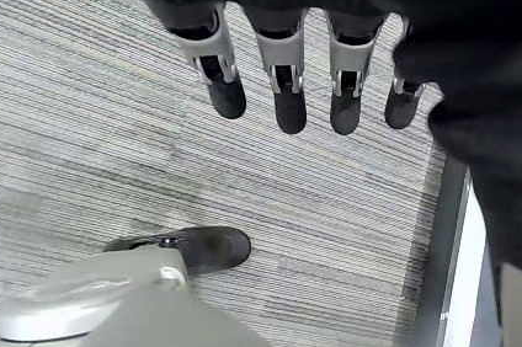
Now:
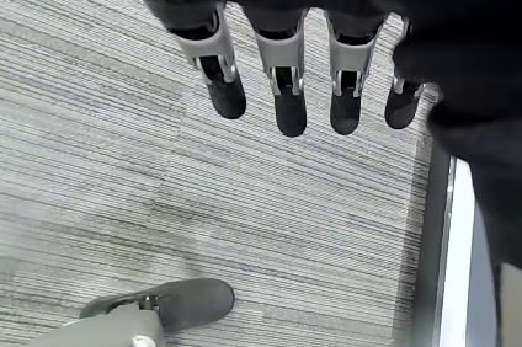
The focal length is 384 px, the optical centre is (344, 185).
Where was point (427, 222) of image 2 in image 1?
[445, 185]
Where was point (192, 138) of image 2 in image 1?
hidden
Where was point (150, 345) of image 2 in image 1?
[177, 276]
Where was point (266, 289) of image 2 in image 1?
[281, 241]
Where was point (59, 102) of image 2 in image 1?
[80, 40]
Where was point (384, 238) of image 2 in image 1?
[400, 198]
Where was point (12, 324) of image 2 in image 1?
[37, 258]
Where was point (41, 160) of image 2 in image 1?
[61, 98]
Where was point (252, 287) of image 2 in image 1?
[268, 238]
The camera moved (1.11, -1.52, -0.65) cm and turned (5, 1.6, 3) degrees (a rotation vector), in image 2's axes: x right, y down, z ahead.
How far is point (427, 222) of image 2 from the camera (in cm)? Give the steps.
Same point in image 1: (445, 185)
Lens distortion: small
With the camera's turn undone = (445, 185) rotated by (-5, -1.6, -3) degrees = (435, 213)
Parallax in y = 213 - 222 = -9 px, too small to triangulate
Depth by eye ≈ 64.4 cm
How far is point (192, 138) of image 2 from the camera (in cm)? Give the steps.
Same point in image 1: hidden, so can't triangulate
Depth by eye ≈ 54.2 cm
